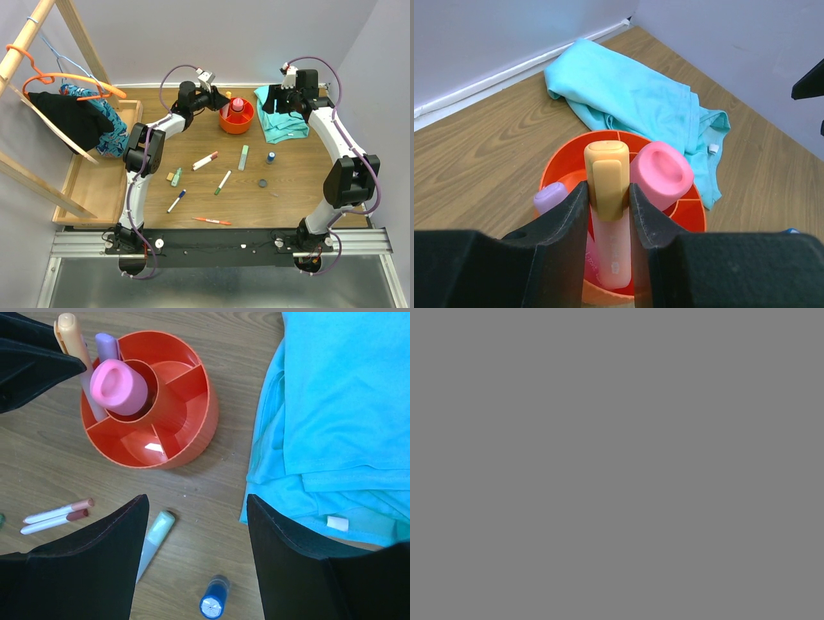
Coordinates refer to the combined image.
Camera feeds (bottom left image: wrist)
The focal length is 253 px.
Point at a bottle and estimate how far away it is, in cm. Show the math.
Position in the image: (214, 599)
Edges: (205, 593), (226, 600)
Apparent span = sqrt((226 - 205)^2 + (600 - 593)^2) = 22 px
True span ≈ 2.5 cm
Depth = focal length * true span / apparent span = 253 * 2.5 / 22 = 28.8 cm
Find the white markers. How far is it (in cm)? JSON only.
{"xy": [57, 510], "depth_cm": 38.4}
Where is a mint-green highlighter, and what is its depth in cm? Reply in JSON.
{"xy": [155, 533], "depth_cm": 33.9}
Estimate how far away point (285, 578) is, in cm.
7.5
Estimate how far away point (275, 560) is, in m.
0.086
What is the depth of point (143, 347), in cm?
29.4
